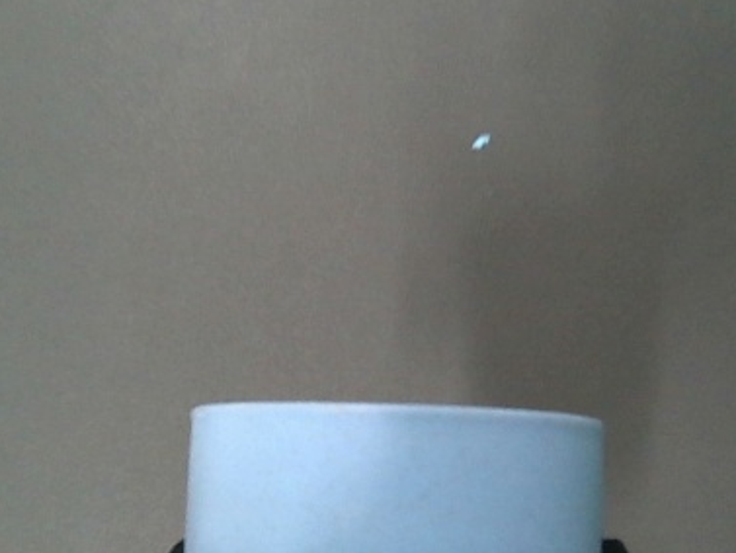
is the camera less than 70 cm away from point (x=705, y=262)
Yes
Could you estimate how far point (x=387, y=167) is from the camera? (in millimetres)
303 mm
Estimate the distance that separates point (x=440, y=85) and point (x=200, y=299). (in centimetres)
12.8 cm
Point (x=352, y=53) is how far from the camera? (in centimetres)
30.8 cm
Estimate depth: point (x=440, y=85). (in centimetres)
30.5 cm
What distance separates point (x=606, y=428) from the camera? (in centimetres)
28.9 cm
